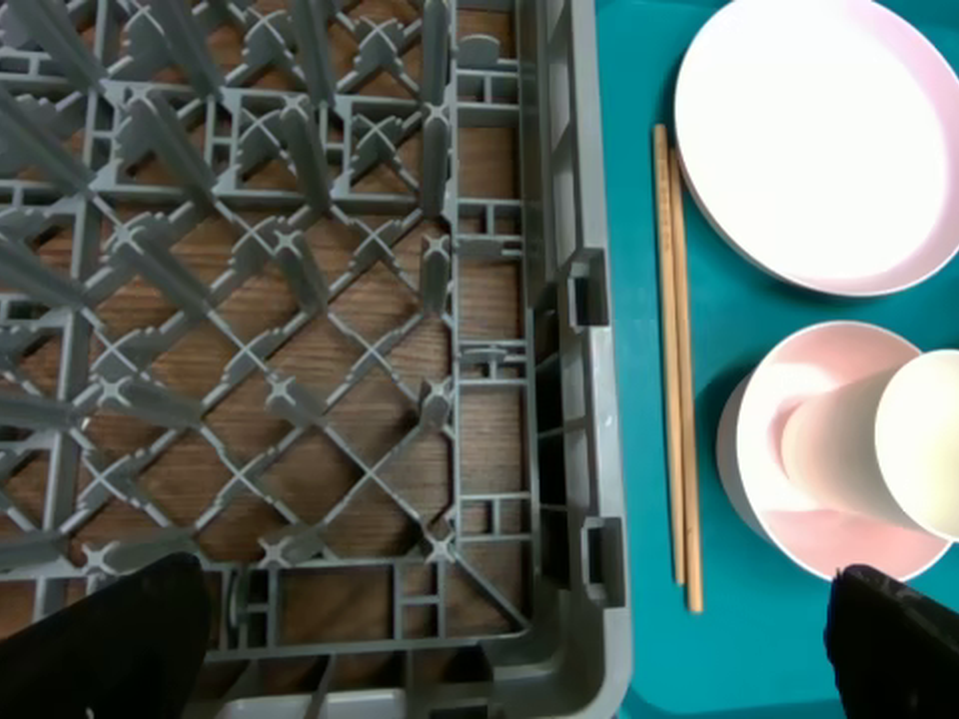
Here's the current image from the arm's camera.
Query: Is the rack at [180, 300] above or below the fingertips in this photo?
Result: In the photo, the rack at [180, 300] is above the fingertips.
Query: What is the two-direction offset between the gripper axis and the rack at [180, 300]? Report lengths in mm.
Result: The gripper should go 142 mm left and 24 mm down.
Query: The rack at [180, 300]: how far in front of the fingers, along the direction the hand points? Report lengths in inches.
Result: Approximately 7.1 in.
